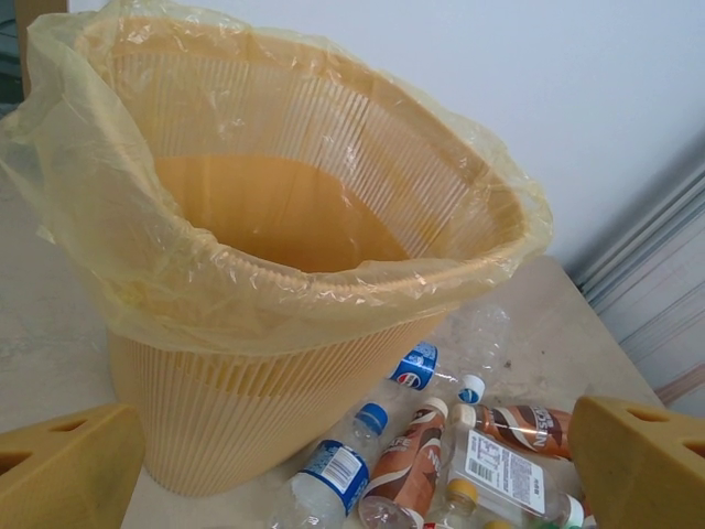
(1) Please provide the x, y, z coordinates, in inches, of the blue-capped bottle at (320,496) in a frame centered at the closed fingertips of the gripper and aligned with the camera (x right, y forward, z up).
Solution: (-0.9, 10.2, -6.3)
